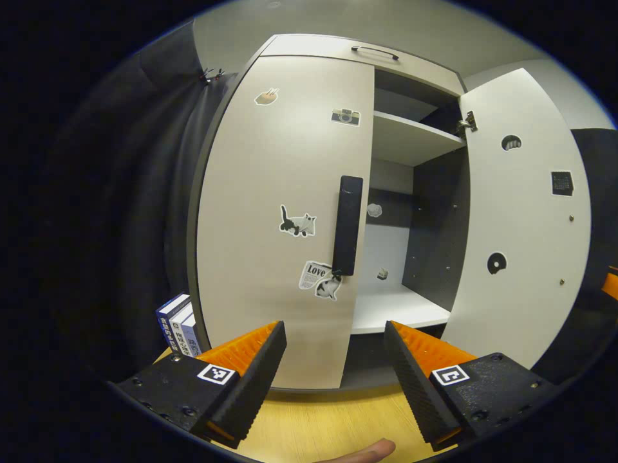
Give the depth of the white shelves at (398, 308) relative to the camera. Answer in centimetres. It's about 40.0 centimetres away.
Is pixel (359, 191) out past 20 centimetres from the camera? Yes
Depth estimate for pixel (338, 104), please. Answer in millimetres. Pixel (338, 104) sits about 276 millimetres away.
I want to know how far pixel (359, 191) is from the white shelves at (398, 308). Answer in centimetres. Looks like 32.4 centimetres.
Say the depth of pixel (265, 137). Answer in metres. 0.271 metres.
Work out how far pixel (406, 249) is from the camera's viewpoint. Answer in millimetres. 602 millimetres or so.
